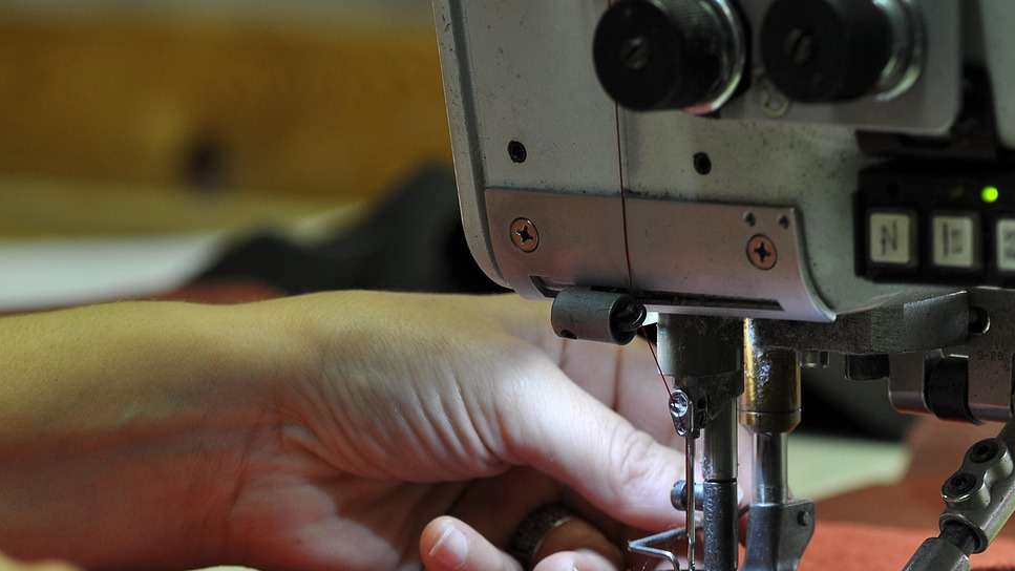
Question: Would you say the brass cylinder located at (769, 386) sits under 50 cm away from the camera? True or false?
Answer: false

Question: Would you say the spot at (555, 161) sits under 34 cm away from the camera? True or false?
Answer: false

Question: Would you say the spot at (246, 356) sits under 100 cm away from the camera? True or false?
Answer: true

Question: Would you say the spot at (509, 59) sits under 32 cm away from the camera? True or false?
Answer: false

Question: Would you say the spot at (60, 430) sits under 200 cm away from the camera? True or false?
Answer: true

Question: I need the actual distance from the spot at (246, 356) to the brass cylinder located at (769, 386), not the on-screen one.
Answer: It comes to 15.7 cm.

